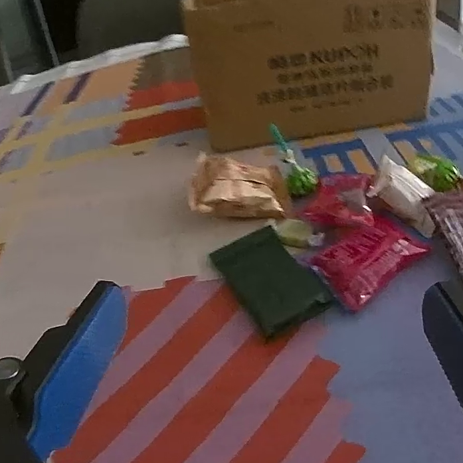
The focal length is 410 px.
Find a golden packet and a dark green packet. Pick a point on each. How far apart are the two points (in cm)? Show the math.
Golden packet: at (236, 186), depth ≈ 31.2 cm
Dark green packet: at (272, 287), depth ≈ 26.0 cm
Difference across the image ≈ 7.0 cm
Depth difference = 31.2 - 26.0 = 5.2 cm
Total distance = sqrt(difference across the image^2 + depth difference^2) = sqrt(7.0^2 + 5.2^2) = 8.7 cm
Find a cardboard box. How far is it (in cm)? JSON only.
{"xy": [312, 55], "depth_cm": 35.3}
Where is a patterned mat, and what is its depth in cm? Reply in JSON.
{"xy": [179, 387], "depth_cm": 21.6}
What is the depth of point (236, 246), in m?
0.296
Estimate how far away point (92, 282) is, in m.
0.290
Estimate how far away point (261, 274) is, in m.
0.272
